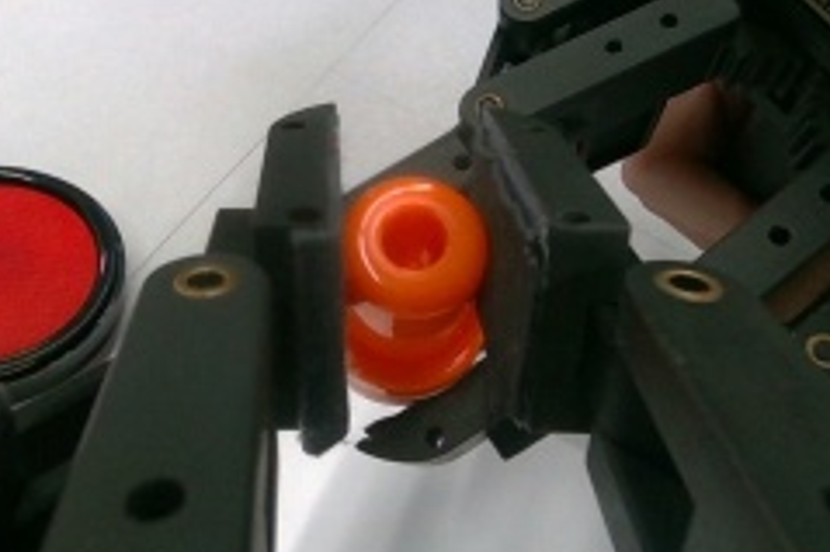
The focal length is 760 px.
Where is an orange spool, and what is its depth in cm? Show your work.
Pixel: (411, 223)
Endpoints: (415, 178), (415, 397)
Span in the image = 397 − 178 = 219 px
Physical span ≈ 3.2 cm
Depth = focal length × physical span / span in the image = 760 × 3.2 / 219 = 11.1 cm
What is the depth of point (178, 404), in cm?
6.2
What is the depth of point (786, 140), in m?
0.135
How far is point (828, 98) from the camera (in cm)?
12.2
